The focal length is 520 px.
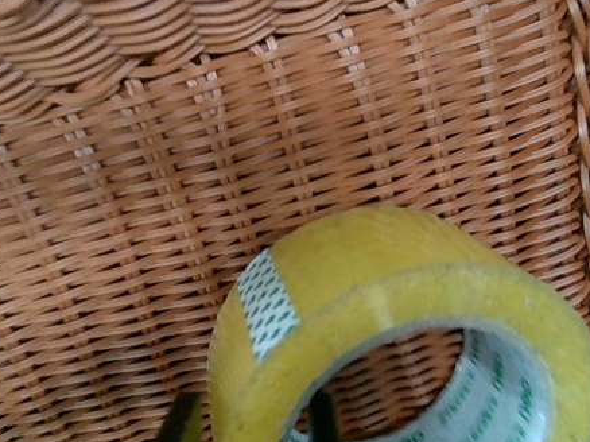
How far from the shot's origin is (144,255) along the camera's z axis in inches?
6.51

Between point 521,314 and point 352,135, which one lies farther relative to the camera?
point 352,135

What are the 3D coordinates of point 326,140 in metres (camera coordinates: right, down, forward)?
(0.010, -0.025, 0.162)

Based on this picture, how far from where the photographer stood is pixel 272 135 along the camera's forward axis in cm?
15.9

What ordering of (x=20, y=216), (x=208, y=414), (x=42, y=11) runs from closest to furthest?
(x=42, y=11) < (x=20, y=216) < (x=208, y=414)

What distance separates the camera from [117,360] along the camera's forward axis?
0.174 meters

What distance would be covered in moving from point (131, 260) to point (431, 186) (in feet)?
0.329

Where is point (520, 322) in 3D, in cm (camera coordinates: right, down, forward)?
(5.6, 2.5, 13.0)

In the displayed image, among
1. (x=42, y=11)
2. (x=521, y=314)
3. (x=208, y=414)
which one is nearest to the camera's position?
(x=42, y=11)

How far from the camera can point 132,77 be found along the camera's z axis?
0.471ft

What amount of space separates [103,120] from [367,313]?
92mm

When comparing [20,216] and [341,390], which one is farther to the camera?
[341,390]

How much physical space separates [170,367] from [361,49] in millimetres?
121

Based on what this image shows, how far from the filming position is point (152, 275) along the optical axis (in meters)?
0.166

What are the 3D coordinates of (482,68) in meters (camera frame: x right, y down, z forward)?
(0.059, -0.048, 0.164)

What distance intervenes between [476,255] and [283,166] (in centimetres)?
6.4

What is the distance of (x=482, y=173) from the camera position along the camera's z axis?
175 mm

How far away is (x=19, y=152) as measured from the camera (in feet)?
0.487

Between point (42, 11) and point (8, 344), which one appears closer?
point (42, 11)

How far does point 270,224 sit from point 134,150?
0.047 m

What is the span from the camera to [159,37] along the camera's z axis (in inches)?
5.11

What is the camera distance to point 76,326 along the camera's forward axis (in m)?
0.168

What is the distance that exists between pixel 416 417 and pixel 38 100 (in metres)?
0.171
